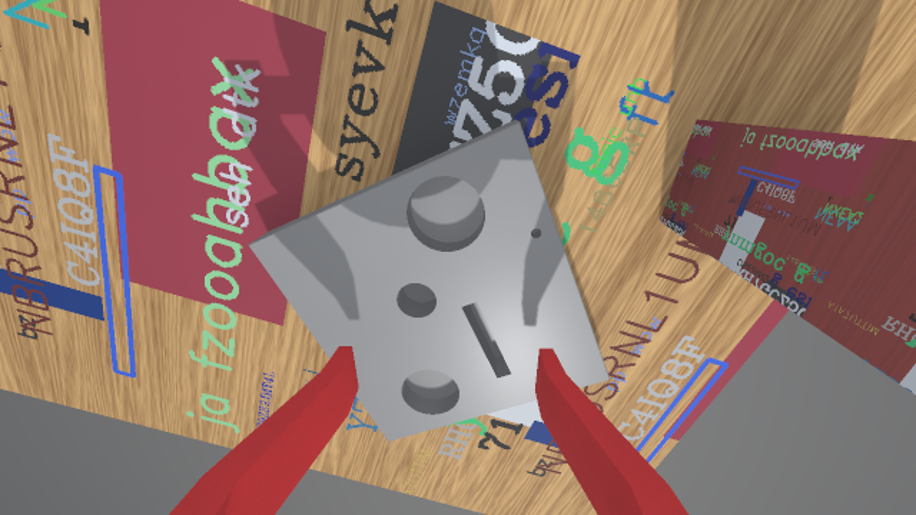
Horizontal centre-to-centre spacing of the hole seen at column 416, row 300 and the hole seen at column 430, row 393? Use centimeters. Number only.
6
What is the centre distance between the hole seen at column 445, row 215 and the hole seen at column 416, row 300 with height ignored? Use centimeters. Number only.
5
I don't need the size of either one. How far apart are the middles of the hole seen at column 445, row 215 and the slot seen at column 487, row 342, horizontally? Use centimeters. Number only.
7
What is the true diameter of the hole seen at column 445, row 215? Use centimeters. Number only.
3
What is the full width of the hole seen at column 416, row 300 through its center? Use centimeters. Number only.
2
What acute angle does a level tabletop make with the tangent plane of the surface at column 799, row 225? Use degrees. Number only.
90
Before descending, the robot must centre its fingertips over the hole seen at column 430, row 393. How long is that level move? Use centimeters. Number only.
4
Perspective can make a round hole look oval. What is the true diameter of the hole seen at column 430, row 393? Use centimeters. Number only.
3
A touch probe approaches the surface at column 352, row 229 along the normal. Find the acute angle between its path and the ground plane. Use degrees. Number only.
90
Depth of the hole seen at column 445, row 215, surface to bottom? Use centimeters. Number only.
1
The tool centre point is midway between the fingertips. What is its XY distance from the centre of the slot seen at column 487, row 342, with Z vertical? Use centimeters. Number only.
2
